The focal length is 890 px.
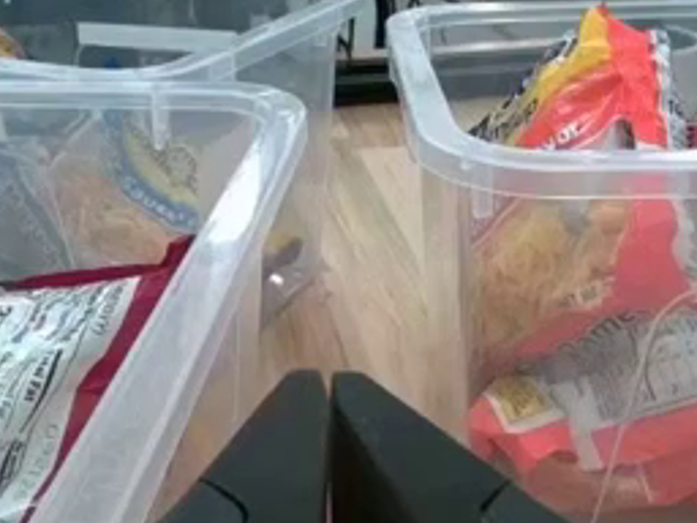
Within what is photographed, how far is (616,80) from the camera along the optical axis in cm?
27.3

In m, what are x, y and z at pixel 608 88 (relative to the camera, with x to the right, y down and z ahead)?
(0.076, -0.051, 0.273)

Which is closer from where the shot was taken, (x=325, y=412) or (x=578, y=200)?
(x=325, y=412)

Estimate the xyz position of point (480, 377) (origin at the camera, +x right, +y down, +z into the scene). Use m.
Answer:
(0.039, 0.036, 0.280)

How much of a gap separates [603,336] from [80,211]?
6.65 inches

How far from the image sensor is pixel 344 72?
78.7 cm

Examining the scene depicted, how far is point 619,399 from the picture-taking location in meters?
0.278

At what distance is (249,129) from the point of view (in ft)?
0.872

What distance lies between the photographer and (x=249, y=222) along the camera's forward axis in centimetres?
20.5

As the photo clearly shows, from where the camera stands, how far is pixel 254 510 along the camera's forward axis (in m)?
0.069

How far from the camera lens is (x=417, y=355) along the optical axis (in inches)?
16.32

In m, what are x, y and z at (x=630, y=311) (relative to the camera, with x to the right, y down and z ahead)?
(0.077, 0.014, 0.256)

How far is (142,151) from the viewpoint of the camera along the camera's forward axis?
0.908ft

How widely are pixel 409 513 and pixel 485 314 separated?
7.58 inches

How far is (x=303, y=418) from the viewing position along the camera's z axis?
90 mm

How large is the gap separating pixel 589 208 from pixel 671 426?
8.7 cm

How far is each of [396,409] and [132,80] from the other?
8.23 inches

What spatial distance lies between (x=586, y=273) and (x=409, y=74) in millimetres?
87

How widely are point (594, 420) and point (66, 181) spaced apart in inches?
7.26
